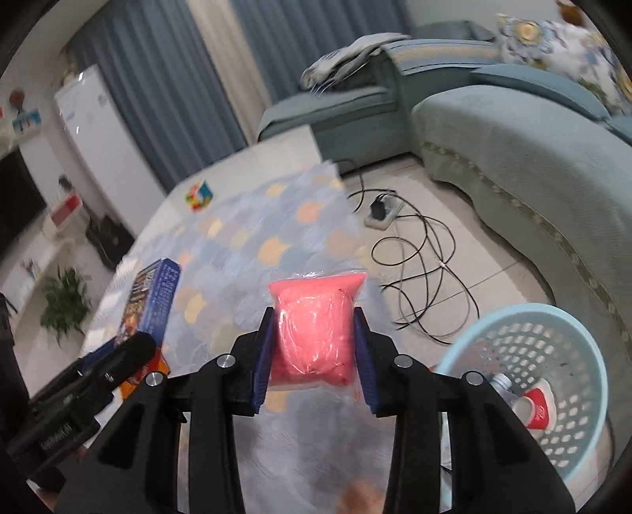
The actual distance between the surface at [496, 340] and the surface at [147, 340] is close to 382 mm.
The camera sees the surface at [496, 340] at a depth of 255 mm.
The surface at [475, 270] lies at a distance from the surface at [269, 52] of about 2112 mm.
